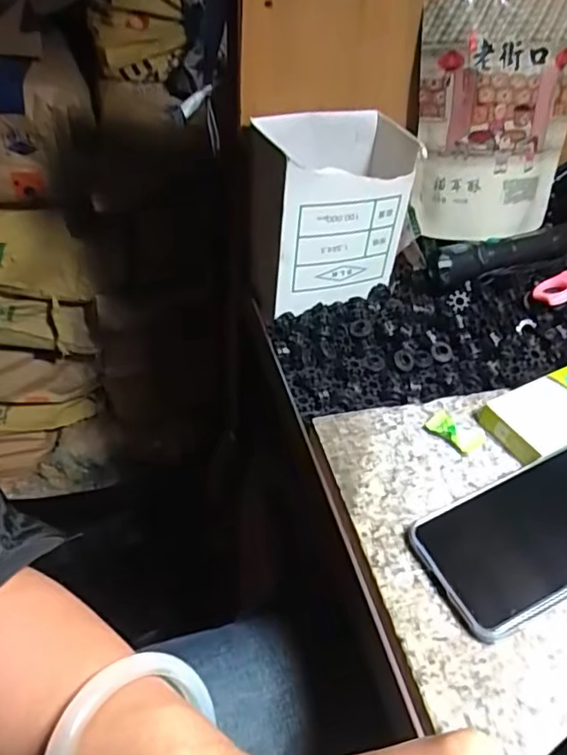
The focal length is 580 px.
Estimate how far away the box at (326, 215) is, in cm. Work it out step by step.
Endpoints: (337, 110), (337, 303)
Actual size ≈ 16.8 cm
Apparent size = 303 - 110 = 193 px
Distance = focal length * actual size / apparent size = 580 * 16.8 / 193 = 50.5 cm
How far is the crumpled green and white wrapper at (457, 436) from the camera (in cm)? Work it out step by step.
Endpoints: (428, 418), (480, 447)
Actual size ≈ 4.2 cm
Apparent size = sqrt((480 - 428)^2 + (447 - 418)^2) = 60 px
Distance = focal length * actual size / apparent size = 580 * 4.2 / 60 = 40.6 cm
